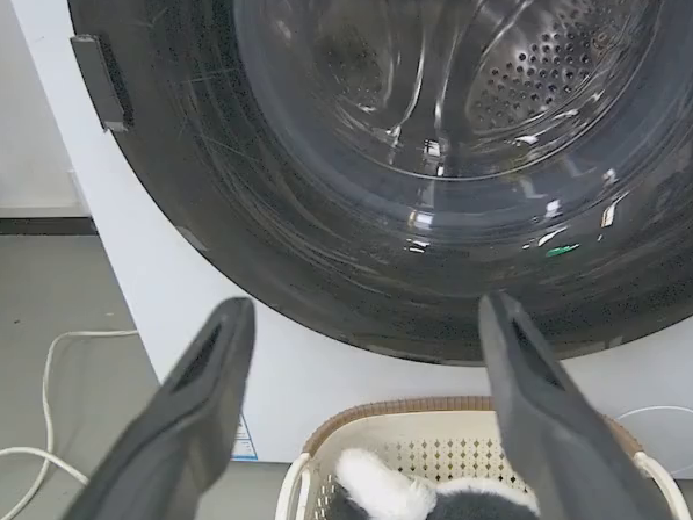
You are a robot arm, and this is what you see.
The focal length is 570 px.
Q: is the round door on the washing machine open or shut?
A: it looks shut, covering the front of the drum.
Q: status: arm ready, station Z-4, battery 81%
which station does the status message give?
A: station Z-4
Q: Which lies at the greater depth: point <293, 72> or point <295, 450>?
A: point <295, 450>
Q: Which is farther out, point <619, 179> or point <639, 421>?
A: point <639, 421>
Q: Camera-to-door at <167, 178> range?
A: 40.2 centimetres
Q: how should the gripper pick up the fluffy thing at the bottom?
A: pinch it gently from above
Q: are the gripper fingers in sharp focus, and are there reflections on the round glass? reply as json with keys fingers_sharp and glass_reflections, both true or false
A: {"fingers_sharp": false, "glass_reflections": true}
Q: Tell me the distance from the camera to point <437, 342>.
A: 42.7 centimetres
